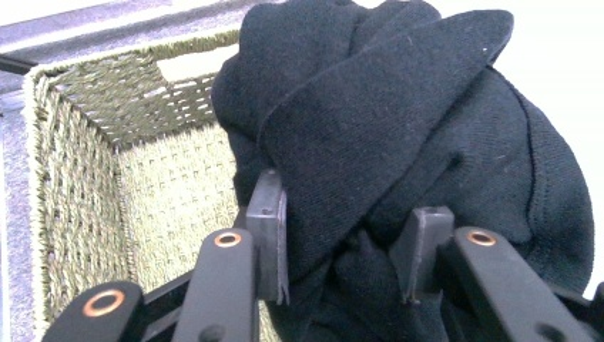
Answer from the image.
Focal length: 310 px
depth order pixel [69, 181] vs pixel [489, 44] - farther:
Pixel [69, 181].
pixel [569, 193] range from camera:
3.2 inches.
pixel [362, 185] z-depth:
3.1 inches.
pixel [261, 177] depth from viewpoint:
3.6 inches.
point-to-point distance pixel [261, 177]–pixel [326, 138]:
0.9 inches.
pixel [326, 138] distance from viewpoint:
3.2 inches.
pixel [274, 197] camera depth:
3.2 inches.
